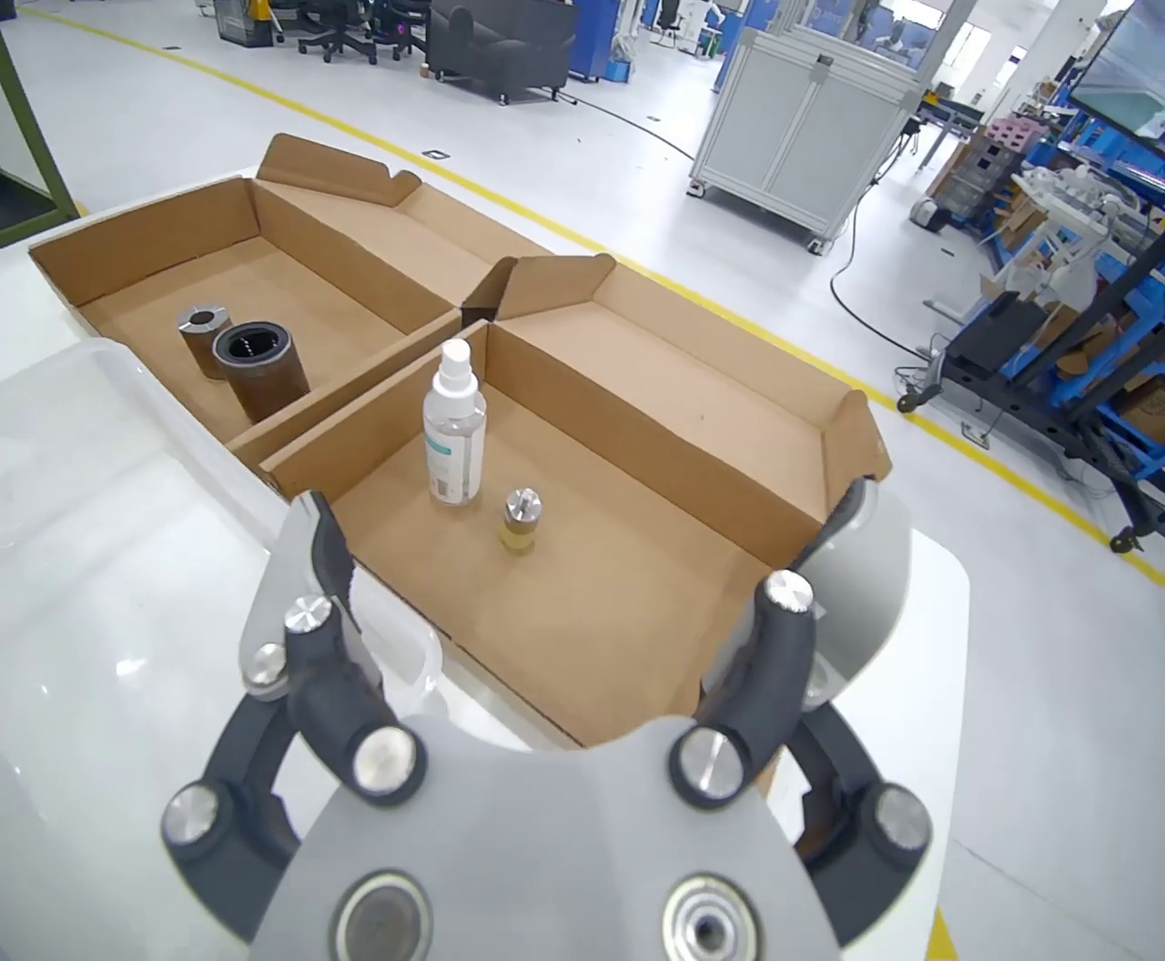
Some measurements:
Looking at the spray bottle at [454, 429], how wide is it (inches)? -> The breadth of the spray bottle at [454, 429] is about 1.5 inches.
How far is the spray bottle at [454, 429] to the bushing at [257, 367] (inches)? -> A string stretched from the spray bottle at [454, 429] to the bushing at [257, 367] would measure 6.1 inches.
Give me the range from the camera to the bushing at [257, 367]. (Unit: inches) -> The z-distance from the camera to the bushing at [257, 367] is 11.7 inches.
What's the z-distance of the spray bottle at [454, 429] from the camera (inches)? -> The range from the camera to the spray bottle at [454, 429] is 10.6 inches.
